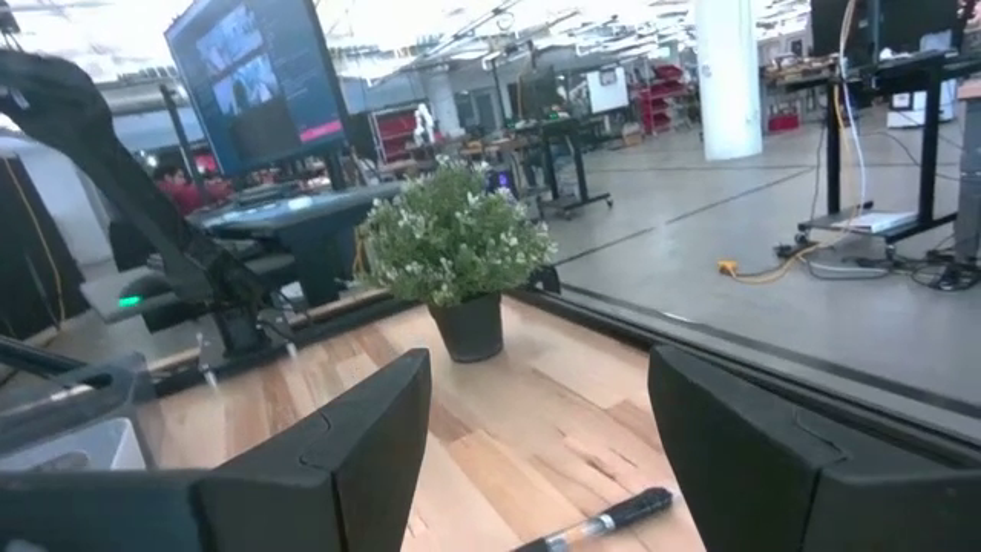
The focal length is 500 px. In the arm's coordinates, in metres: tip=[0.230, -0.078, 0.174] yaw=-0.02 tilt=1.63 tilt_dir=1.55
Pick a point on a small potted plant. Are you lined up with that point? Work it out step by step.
Small potted plant: at (457, 247)
Where the gripper would land if it went straight down: below the picture
Gap right in the picture ≈ -0.057 m
Gap up in the picture ≈ 0.388 m
Picture right, in the arm's axes = (cos(yaw), sin(yaw)) = (cos(-0.02), sin(-0.02)) = (1.000, -0.020)
Picture up, in the arm's axes = (-sin(yaw), cos(yaw)) = (0.020, 1.000)
Move = gap right * picture right + gap up * picture up = -0.057 * (1.000, -0.020) + 0.388 * (0.020, 1.000) = (-0.049, 0.389) m
Target = tip + move = (0.230, -0.078) + (-0.049, 0.389) = (0.181, 0.311) m
Length of the move = sqrt((-0.049)^2 + 0.389^2) = 0.392 m
Lined up (within 0.02 m)? 0.392 >= 0.02, so no
